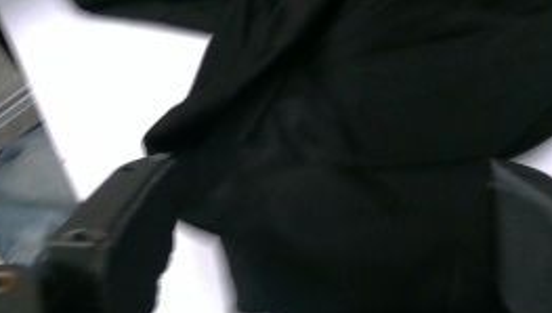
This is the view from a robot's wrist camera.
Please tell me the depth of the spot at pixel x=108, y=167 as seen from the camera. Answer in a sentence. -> The spot at pixel x=108, y=167 appears at a camera distance of 20.2 cm.
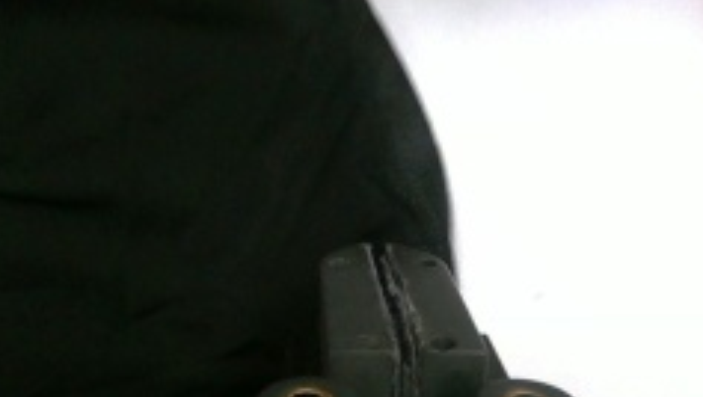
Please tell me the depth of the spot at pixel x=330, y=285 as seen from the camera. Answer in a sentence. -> The spot at pixel x=330, y=285 appears at a camera distance of 9.4 cm.
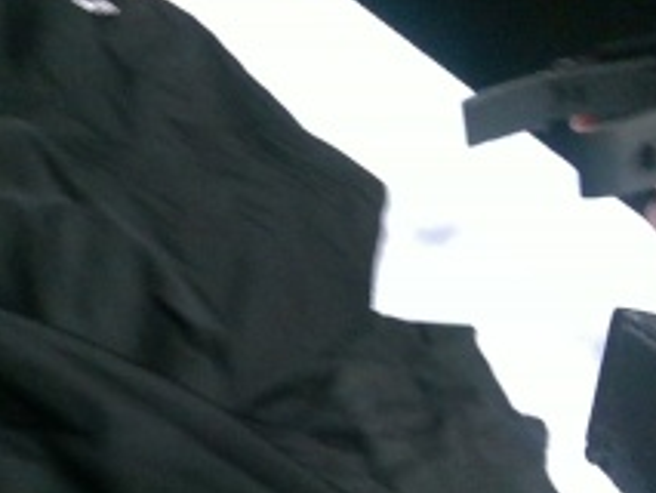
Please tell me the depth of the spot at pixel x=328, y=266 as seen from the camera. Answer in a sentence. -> The spot at pixel x=328, y=266 appears at a camera distance of 30.9 cm.
